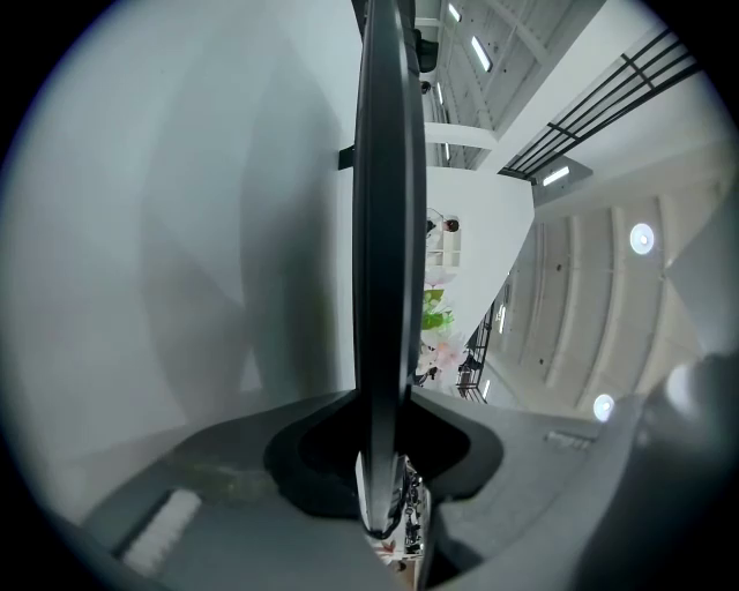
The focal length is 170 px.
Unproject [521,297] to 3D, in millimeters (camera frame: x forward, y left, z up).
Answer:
(4939, -5087, 59)

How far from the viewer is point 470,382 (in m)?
4.36

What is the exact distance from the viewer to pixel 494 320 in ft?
19.41

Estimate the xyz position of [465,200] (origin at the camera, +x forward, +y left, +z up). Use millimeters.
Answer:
(2569, -1599, 1710)

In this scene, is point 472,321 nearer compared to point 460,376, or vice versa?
point 472,321

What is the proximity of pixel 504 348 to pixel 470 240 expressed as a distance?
202.39 inches

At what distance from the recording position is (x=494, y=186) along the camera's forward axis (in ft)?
8.04

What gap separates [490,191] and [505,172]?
658 millimetres

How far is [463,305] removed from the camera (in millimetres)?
2937

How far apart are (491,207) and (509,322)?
4.76 meters

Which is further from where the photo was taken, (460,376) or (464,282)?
(460,376)

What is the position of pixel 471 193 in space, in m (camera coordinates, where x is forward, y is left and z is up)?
(2.534, -1.717, 1.849)

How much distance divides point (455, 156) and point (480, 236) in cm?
255.1

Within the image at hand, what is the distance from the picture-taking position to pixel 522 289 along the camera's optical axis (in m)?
4.90

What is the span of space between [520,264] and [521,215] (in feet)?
11.47

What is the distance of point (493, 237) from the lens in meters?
2.62

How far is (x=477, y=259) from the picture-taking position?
2740 mm

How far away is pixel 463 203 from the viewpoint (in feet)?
8.48

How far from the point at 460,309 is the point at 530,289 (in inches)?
153.56

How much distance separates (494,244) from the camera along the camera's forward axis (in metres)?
2.64
